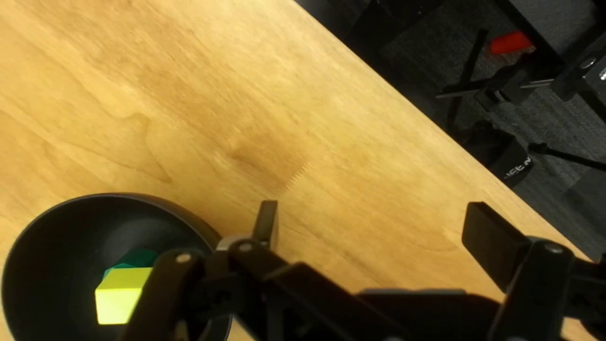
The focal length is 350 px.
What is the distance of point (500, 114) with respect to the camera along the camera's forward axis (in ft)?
3.697

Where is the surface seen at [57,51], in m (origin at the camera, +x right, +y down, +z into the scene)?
(-0.205, -0.100, 0.289)

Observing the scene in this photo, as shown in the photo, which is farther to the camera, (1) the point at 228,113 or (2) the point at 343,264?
(2) the point at 343,264

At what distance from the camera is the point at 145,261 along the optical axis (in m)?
0.299

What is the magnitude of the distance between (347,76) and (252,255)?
0.734 ft

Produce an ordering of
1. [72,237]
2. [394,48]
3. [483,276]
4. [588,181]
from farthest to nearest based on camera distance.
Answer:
[588,181] → [394,48] → [483,276] → [72,237]

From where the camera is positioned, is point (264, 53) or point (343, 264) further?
point (343, 264)

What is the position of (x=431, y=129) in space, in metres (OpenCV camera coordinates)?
(0.112, -0.038, 0.308)

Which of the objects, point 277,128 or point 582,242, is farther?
point 582,242

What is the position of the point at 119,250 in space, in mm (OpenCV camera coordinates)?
(-170, 72, 319)

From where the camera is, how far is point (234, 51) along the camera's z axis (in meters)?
0.292

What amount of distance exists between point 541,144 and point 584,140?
0.153 metres

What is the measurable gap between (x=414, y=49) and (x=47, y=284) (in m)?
1.084

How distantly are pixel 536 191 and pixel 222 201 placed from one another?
48.40 inches

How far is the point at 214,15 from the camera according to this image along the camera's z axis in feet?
0.941

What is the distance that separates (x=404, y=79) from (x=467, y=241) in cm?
102.8

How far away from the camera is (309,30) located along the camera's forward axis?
291 millimetres

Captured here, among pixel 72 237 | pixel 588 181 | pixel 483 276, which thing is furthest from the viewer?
pixel 588 181

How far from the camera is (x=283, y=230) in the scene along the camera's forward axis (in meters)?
0.322

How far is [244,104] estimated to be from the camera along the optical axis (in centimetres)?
30.0

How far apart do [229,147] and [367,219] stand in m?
0.142

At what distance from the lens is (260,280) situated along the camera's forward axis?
9.7cm

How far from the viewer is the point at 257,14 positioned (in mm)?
288
